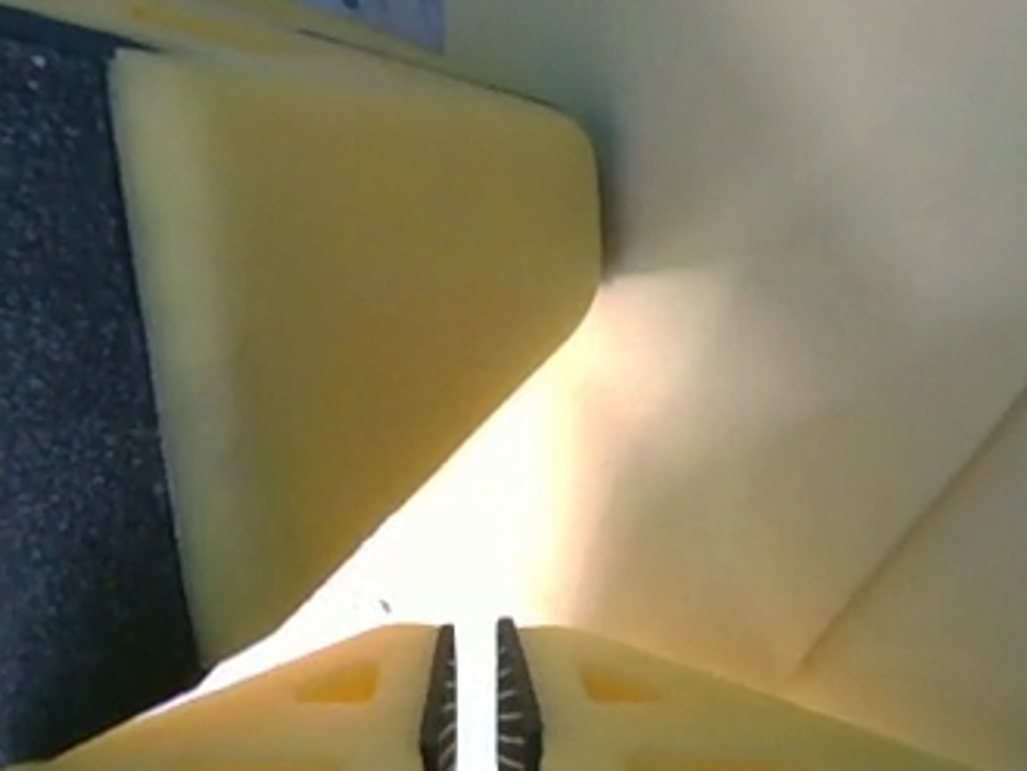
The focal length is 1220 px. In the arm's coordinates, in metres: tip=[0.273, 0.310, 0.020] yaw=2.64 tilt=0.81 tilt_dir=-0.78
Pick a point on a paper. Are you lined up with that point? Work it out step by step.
Paper: pixel (925, 1)
Where the gripper would land if lowered vertically: (587, 614)
Gap right in the picture ≈ 0.025 m
Gap up in the picture ≈ 0.052 m
Picture right, in the arm's axes = (cos(yaw), sin(yaw)) = (cos(2.64), sin(2.64)) = (-0.877, 0.481)
Picture up, in the arm's axes = (-sin(yaw), cos(yaw)) = (-0.481, -0.877)
Move = gap right * picture right + gap up * picture up = 0.025 * (-0.877, 0.481) + 0.052 * (-0.481, -0.877) = (-0.047, -0.034) m
Target = tip + move = (0.273, 0.310) + (-0.047, -0.034) = (0.226, 0.276) m
Length of the move = sqrt((-0.047)^2 + (-0.034)^2) = 0.058 m
Lined up (within 0.02 m)? 0.058 >= 0.02, so no
